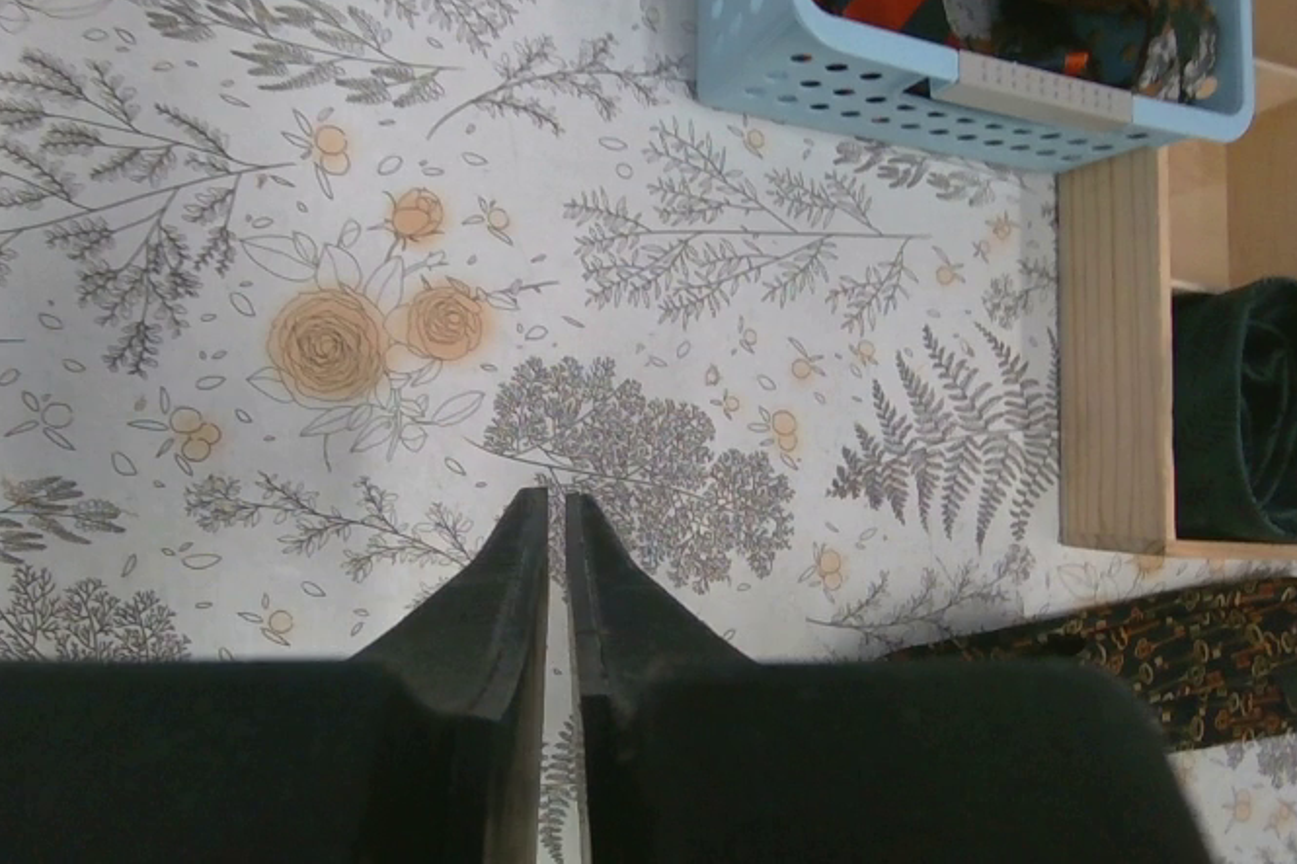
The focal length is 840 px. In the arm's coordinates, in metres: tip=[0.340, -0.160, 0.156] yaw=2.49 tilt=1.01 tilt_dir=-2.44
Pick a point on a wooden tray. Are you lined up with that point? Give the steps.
Wooden tray: pixel (1198, 215)
Spot straight below the gripper: (422, 499)
Error right in the picture ≈ 0.389 m
Error up in the picture ≈ 0.143 m
Picture right, in the arm's axes = (cos(yaw), sin(yaw)) = (cos(2.49), sin(2.49)) = (-0.795, 0.606)
Picture up, in the arm's axes = (-sin(yaw), cos(yaw)) = (-0.606, -0.795)
Move = error right * picture right + error up * picture up = 0.389 * (-0.795, 0.606) + 0.143 * (-0.606, -0.795) = (-0.396, 0.122) m
Goal = tip + move = (0.340, -0.160) + (-0.396, 0.122) = (-0.056, -0.038) m
Length of the move = sqrt((-0.396)^2 + 0.122^2) = 0.414 m
Lined up (within 0.02 m)? 0.414 >= 0.02, so no
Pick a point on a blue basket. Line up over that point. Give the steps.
Blue basket: pixel (796, 65)
Spot straight below the gripper: (422, 499)
Error right in the picture ≈ 0.118 m
Error up in the picture ≈ 0.152 m
Picture right, in the arm's axes = (cos(yaw), sin(yaw)) = (cos(2.49), sin(2.49)) = (-0.795, 0.606)
Picture up, in the arm's axes = (-sin(yaw), cos(yaw)) = (-0.606, -0.795)
Move = error right * picture right + error up * picture up = 0.118 * (-0.795, 0.606) + 0.152 * (-0.606, -0.795) = (-0.186, -0.049) m
Goal = tip + move = (0.340, -0.160) + (-0.186, -0.049) = (0.154, -0.209) m
Length of the move = sqrt((-0.186)^2 + (-0.049)^2) = 0.192 m
Lined up to begin with (within 0.02 m)? 0.192 >= 0.02, so no
